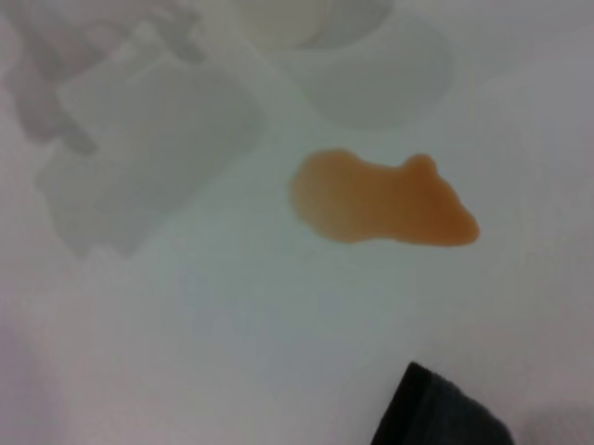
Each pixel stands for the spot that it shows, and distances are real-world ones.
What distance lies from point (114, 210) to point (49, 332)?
6.2cm

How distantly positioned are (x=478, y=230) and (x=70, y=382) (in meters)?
0.189

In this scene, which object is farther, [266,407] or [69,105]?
[69,105]

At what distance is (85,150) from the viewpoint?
289 mm

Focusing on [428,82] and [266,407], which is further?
[428,82]

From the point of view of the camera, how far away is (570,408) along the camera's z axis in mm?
220

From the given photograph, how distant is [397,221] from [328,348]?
2.59 inches

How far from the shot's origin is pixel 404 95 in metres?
0.285

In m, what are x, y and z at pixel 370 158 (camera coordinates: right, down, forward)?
(0.033, -0.031, 0.271)

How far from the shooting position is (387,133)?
0.276 metres

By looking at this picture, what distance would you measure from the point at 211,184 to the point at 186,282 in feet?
0.164

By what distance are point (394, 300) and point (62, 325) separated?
0.482ft

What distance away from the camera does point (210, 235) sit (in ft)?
0.861

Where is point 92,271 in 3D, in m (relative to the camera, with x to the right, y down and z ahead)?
(-0.097, 0.022, 0.261)

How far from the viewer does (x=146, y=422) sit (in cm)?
23.1

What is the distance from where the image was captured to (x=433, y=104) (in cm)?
28.2

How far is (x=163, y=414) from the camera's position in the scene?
0.761 ft

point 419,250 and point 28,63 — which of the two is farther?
point 28,63

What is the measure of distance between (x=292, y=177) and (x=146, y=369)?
0.109 metres

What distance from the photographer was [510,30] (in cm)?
29.6

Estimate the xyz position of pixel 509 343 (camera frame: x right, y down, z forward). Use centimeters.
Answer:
(8.4, 4.9, 23.1)
